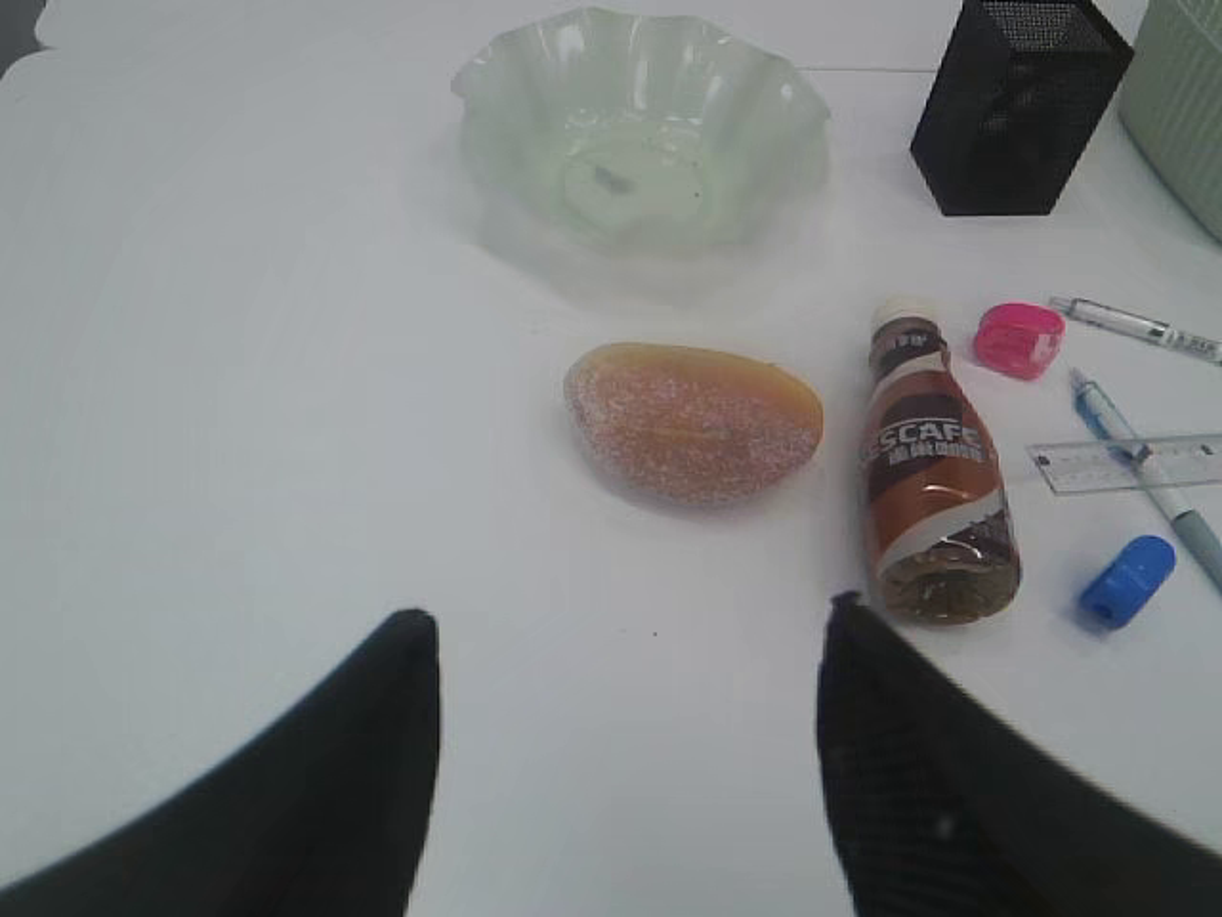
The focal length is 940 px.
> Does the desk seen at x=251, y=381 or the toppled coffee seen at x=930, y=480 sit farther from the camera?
When the desk seen at x=251, y=381 and the toppled coffee seen at x=930, y=480 are compared by camera distance, the farther is the desk.
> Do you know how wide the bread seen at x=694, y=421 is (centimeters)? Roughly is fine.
Width-wise, the bread seen at x=694, y=421 comes in at 7 cm.
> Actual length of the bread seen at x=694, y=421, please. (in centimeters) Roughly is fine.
Measured along its longest side, the bread seen at x=694, y=421 is about 11 cm.
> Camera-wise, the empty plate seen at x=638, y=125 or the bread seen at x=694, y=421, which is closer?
Measured from the camera, the closer of the empty plate seen at x=638, y=125 and the bread seen at x=694, y=421 is the bread.
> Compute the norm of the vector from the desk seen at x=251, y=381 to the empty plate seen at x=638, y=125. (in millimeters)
Straight-line distance, the desk seen at x=251, y=381 to the empty plate seen at x=638, y=125: 298 mm.
